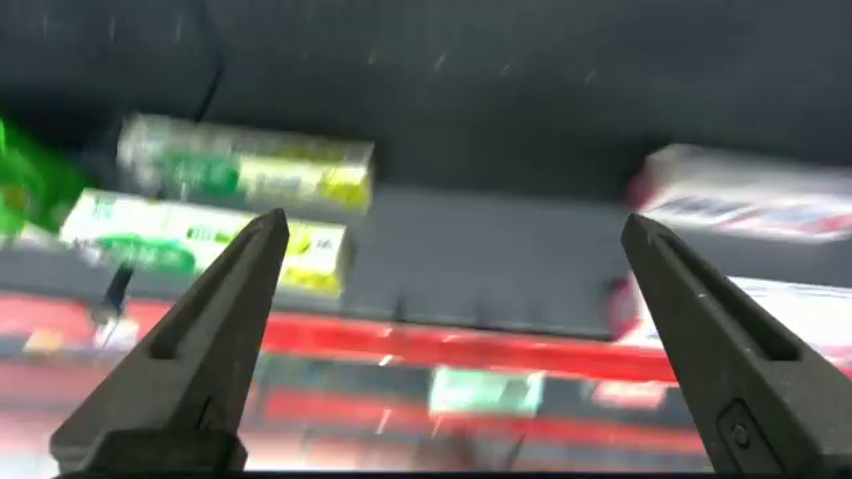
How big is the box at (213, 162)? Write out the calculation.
Real size ≈ 21.6 cm
Edge pixels: (119, 150), (370, 182)
Apparent size = √((370 - 119)² + (182 - 150)²) = 253 px
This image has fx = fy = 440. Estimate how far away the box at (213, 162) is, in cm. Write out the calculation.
Depth = focal length × real size / apparent size = 440 × 21.6 / 253 = 37.6 cm
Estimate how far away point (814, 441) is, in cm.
6.6
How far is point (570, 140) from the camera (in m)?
0.45
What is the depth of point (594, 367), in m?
0.36
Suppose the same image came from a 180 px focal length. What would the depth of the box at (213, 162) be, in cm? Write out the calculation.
Depth = focal length × real size / apparent size = 180 × 21.6 / 253 = 15.4 cm
